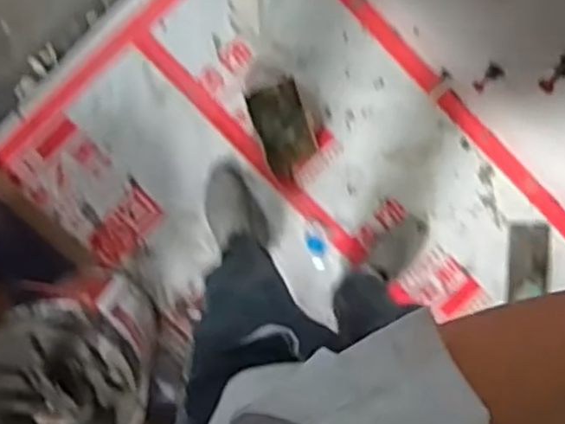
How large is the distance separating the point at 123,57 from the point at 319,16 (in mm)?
449

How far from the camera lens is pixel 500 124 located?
1.505 meters

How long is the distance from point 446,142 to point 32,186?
0.961 metres

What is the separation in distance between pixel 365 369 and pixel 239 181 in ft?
4.196

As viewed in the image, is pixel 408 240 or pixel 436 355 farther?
pixel 408 240

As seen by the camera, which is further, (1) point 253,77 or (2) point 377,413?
(1) point 253,77

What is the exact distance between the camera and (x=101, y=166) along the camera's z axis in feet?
5.251

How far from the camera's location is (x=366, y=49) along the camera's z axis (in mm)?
1565

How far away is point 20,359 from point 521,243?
1.143 metres

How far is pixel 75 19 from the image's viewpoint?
5.238 feet

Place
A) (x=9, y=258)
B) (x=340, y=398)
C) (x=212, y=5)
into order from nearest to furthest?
(x=340, y=398) < (x=212, y=5) < (x=9, y=258)

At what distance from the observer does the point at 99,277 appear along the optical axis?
1.592 metres

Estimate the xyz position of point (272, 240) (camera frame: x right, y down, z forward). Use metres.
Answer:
(-0.022, 0.067, 1.620)

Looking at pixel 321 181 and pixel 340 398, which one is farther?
pixel 321 181

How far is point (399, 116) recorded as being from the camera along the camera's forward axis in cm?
159.4

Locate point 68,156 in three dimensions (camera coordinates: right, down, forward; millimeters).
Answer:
(-489, -128, 1592)

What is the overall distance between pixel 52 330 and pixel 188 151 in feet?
1.647

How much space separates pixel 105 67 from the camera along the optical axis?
5.106ft

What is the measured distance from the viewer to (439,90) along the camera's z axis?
1571mm

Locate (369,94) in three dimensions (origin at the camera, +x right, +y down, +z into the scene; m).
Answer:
(0.199, -0.269, 1.587)

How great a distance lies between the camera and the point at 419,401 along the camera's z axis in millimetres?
340

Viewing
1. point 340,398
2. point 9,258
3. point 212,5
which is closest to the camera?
point 340,398

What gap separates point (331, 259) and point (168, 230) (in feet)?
1.278
